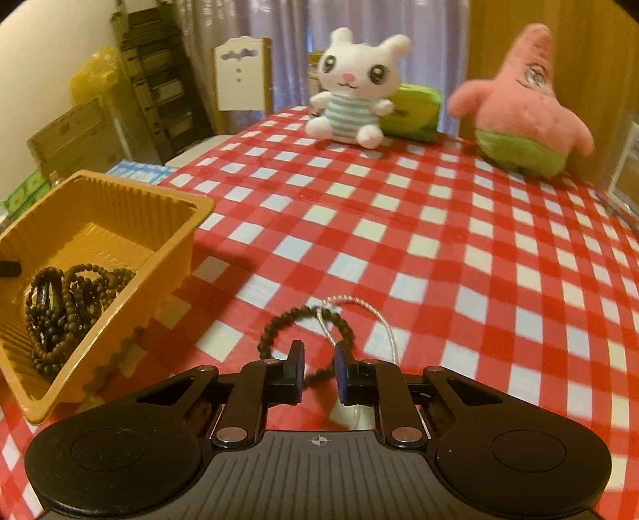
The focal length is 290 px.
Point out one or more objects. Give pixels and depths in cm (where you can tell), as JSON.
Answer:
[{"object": "pink star plush", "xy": [526, 104], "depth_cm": 27.5}, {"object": "green box", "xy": [411, 112], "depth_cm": 39.8}, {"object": "dark bead bracelet", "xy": [303, 327]}, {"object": "thin silver chain", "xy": [372, 316]}, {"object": "white rabbit plush", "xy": [355, 88], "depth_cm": 34.8}]

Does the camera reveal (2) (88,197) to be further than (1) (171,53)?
No

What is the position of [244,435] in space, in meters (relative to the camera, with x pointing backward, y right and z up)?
(-0.056, -0.016, -0.034)

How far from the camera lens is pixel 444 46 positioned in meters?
0.894

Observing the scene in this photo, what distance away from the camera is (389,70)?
32.5 centimetres

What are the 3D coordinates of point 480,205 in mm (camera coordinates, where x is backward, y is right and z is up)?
(-307, 190, 82)

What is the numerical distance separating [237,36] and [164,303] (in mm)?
1785

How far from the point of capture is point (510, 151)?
332 millimetres

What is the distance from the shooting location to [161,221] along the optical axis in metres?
0.247

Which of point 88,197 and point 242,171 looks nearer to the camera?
point 88,197

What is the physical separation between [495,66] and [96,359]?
0.622m

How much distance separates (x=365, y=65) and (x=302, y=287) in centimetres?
31.1

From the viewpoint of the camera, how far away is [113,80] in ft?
3.651

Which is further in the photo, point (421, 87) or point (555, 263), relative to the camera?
point (421, 87)

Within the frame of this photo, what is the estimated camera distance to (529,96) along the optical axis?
27.2 centimetres

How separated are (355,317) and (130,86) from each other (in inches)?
79.19

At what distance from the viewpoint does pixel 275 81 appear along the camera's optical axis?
1360 millimetres

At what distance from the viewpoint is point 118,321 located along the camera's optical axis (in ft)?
0.538
